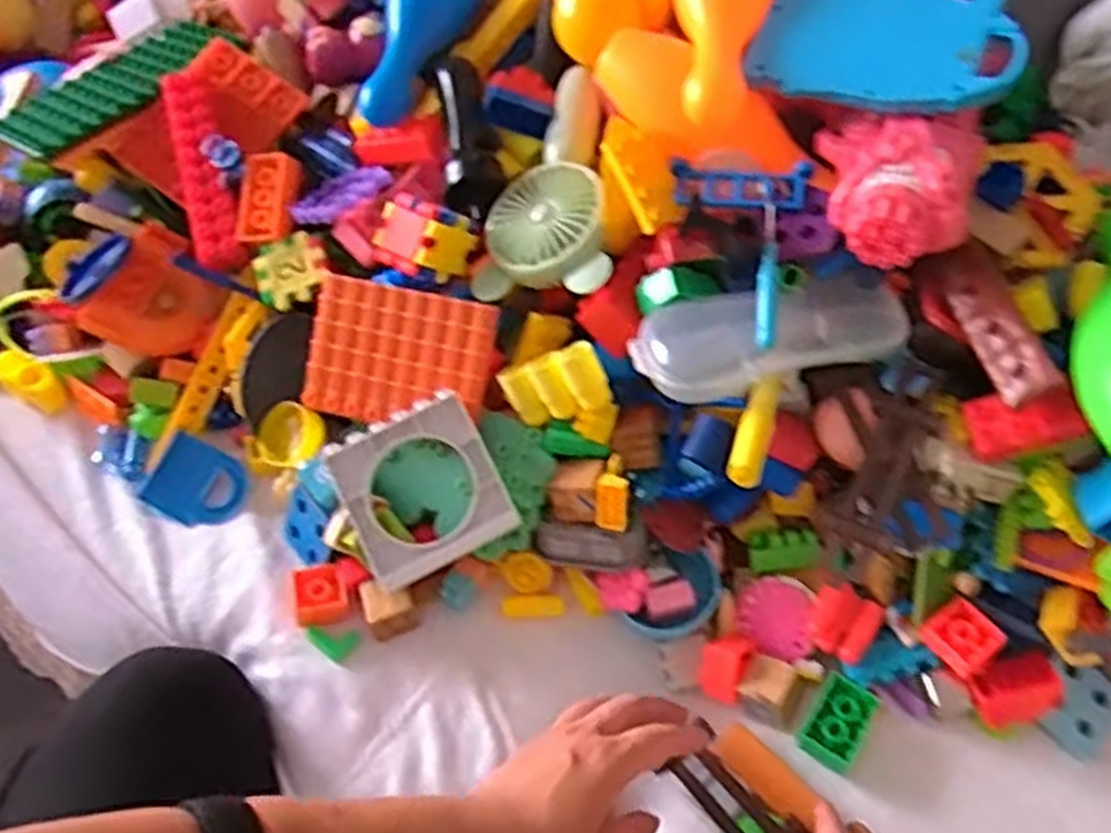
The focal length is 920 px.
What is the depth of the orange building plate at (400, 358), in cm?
61.9
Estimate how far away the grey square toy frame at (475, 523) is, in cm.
58.1
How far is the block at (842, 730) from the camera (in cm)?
56.2
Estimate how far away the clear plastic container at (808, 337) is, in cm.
55.4
